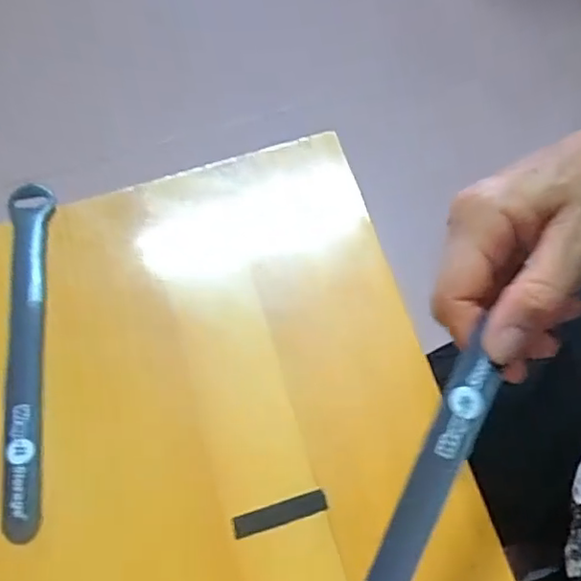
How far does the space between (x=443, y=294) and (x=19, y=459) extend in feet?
0.74

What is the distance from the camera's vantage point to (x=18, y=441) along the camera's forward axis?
330 millimetres

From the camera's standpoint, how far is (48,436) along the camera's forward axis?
0.33m

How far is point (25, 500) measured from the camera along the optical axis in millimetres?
317

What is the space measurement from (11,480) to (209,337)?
0.12 meters

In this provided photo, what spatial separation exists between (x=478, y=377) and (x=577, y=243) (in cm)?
6.6

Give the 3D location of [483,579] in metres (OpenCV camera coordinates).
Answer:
(0.090, 0.135, 0.272)

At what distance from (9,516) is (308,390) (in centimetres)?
16.7

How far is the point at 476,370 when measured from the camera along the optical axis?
9.76 inches

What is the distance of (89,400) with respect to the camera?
1.126 ft

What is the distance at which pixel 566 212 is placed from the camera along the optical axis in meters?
0.25

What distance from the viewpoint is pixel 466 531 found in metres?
0.28

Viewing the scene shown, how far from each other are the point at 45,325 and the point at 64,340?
1.3 centimetres

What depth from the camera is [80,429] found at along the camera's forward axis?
0.34 metres

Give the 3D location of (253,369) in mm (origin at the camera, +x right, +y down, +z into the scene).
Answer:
(-20, 48, 370)

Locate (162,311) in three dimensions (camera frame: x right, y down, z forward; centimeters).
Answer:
(-7.1, 1.4, 37.0)

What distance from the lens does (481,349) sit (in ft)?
0.82
